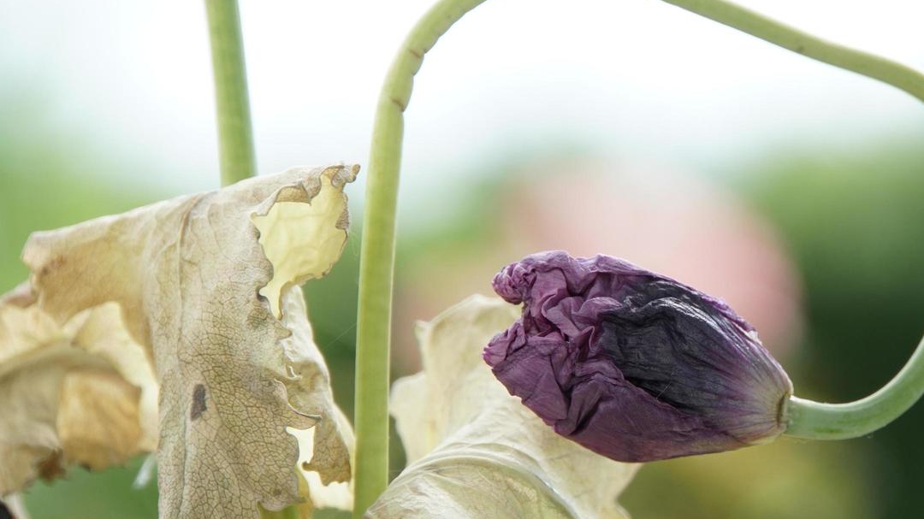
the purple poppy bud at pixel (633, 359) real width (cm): 2.7
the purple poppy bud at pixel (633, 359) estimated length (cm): 4.6
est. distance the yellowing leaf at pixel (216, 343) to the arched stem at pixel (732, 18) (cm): 9.4
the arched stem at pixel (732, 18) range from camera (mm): 293
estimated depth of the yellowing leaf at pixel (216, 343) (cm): 26.2
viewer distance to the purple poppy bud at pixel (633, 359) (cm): 27.5
